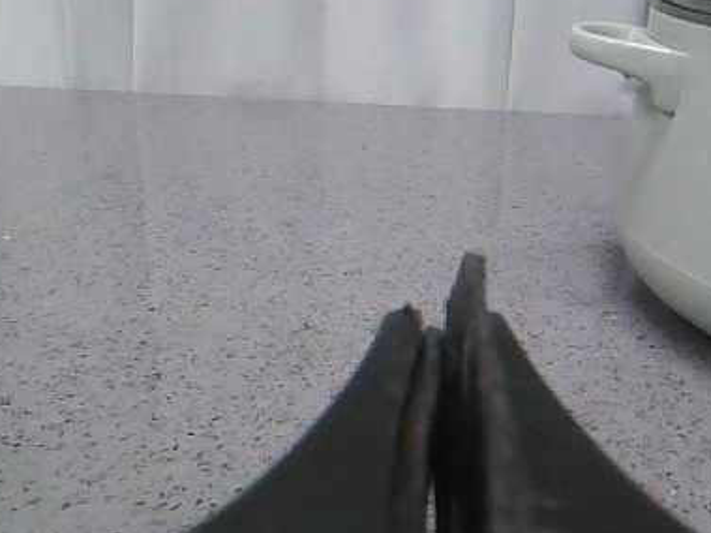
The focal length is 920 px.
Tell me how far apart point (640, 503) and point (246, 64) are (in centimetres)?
74.0

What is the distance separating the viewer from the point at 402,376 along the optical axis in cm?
10.4

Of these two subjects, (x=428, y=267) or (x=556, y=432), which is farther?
(x=428, y=267)

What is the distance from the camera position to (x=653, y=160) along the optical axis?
1.194 feet

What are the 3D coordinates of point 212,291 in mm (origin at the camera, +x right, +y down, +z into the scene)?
(-62, 11, 419)

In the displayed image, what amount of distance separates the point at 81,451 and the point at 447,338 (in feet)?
0.675

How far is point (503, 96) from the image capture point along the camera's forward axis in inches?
30.45

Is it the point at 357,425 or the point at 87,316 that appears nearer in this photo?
the point at 357,425

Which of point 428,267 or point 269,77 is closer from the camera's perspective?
point 428,267

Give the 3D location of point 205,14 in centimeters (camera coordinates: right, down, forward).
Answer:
(-12.4, -20.8, 76.1)

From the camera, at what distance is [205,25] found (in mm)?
766

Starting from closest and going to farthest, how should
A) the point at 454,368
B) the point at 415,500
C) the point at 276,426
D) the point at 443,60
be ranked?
the point at 415,500 → the point at 454,368 → the point at 276,426 → the point at 443,60

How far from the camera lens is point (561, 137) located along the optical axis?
687 millimetres

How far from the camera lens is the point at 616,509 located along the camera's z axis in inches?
2.89

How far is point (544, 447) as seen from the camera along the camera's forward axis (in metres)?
0.086

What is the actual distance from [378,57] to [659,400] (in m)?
0.505

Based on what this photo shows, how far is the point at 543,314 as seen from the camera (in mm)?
397

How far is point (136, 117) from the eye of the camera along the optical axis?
0.723 meters

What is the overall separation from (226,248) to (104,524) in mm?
209

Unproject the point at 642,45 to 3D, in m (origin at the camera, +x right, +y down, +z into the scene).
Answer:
(0.110, -0.085, 0.340)

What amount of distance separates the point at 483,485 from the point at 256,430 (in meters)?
0.238

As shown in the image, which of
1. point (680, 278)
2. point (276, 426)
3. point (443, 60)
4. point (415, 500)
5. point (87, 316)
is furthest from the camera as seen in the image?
point (443, 60)

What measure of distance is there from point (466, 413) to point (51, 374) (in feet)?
0.900
